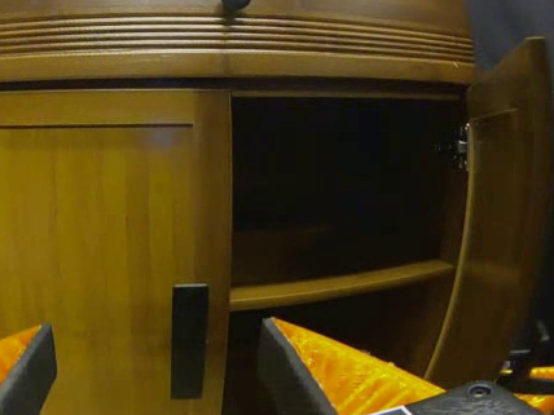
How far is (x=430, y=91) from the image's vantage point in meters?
0.406

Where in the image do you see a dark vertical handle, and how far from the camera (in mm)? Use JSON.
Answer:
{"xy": [187, 339], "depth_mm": 353}

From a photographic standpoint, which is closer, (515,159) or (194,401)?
(515,159)

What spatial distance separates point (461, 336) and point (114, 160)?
0.425 meters

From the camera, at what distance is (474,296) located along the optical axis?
16.33 inches

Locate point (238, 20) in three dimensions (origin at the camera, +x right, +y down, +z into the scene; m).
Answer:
(-0.027, -0.184, 0.325)

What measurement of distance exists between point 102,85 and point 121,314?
23.8 cm

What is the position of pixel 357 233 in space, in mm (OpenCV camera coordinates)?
(127, 48, 638)

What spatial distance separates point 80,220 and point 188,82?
16.4 cm

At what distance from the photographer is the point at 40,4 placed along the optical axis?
26.4 cm

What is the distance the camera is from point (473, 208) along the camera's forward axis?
419mm

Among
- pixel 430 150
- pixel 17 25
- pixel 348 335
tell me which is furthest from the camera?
pixel 348 335

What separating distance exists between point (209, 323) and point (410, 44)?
1.220 ft

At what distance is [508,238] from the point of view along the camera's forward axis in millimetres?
368

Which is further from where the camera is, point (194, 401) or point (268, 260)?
point (268, 260)

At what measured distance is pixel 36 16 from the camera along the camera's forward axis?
264 millimetres

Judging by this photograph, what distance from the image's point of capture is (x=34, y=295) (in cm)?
32.5

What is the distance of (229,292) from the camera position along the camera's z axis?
1.270ft

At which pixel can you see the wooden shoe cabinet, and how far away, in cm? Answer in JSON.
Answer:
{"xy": [199, 25], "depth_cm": 31.4}
